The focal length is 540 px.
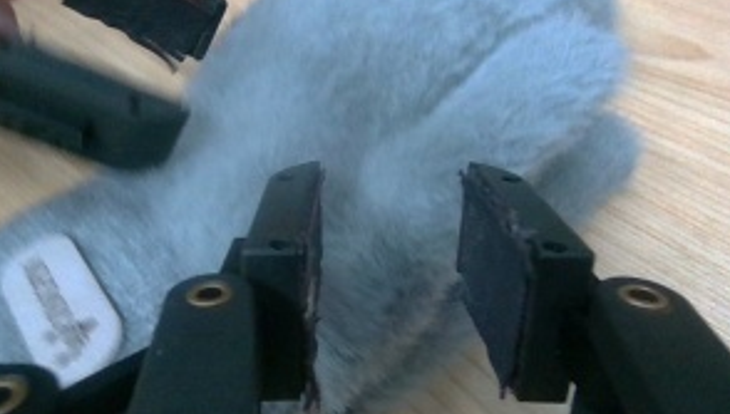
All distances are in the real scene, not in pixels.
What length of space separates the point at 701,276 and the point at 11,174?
23.9 centimetres

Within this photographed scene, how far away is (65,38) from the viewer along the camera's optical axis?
23.5cm

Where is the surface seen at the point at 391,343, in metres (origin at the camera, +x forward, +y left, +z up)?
(0.119, -0.006, -0.030)

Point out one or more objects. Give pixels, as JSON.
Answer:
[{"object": "white label", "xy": [60, 311]}]

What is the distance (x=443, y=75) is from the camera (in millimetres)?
135

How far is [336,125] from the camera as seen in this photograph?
5.25 inches

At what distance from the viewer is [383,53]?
136 mm

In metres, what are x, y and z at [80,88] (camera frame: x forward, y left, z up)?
(0.105, 0.057, 0.024)

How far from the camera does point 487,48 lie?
13.2cm

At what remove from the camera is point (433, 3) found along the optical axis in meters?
0.138

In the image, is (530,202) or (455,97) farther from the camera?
(455,97)

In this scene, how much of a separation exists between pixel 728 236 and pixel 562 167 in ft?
0.183

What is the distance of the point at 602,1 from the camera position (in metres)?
0.150

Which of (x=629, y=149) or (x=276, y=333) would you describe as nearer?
(x=276, y=333)

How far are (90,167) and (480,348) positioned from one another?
15.3 cm

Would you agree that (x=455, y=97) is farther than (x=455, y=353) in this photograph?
No

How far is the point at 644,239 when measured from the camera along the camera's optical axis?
0.540 feet

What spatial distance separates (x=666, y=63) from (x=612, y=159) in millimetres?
60
